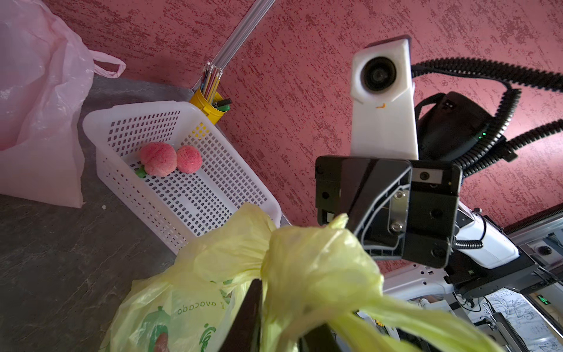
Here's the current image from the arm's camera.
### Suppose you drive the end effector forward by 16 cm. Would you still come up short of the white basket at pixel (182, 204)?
Yes.

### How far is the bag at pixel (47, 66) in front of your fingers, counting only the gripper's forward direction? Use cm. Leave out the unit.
18.8

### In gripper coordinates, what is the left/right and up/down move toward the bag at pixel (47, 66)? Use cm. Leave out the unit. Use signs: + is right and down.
-26.0, -8.9

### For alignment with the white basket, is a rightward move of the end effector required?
No.

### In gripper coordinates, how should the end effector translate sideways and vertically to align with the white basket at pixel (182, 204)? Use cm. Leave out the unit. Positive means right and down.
-20.8, 15.9

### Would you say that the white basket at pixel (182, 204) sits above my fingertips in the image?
Yes.

